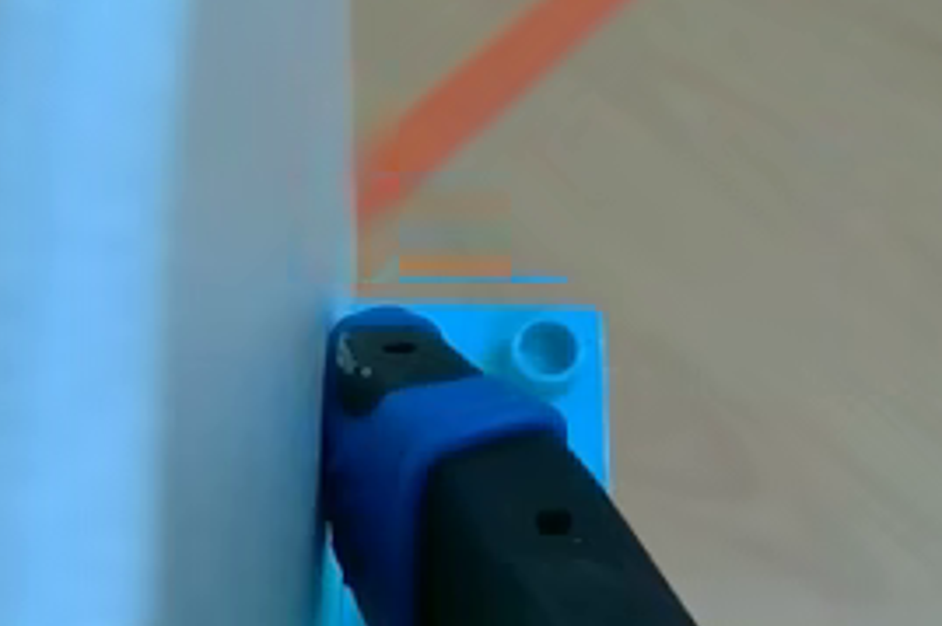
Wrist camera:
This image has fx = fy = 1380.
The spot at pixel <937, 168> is 0.000 metres above the work surface.
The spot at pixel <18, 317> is 0.223 metres above the work surface.
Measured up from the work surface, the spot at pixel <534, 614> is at 0.206 metres.
